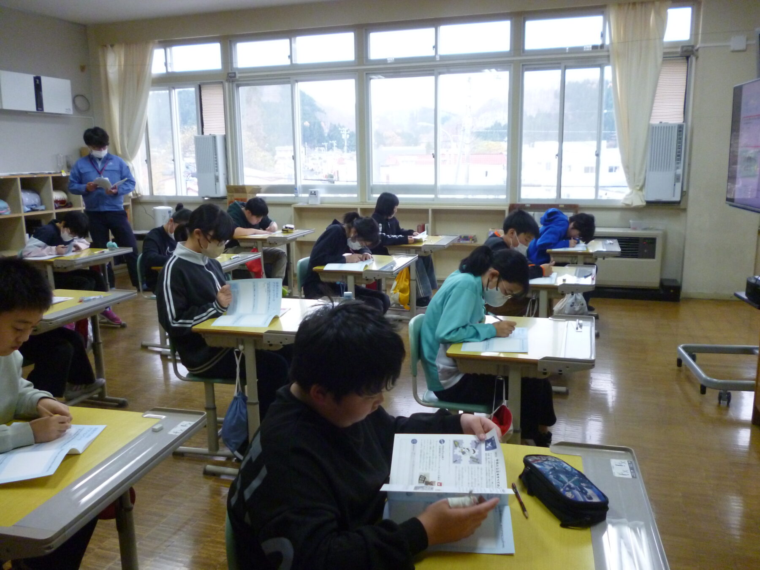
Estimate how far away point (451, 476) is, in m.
1.216
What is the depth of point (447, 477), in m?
1.216
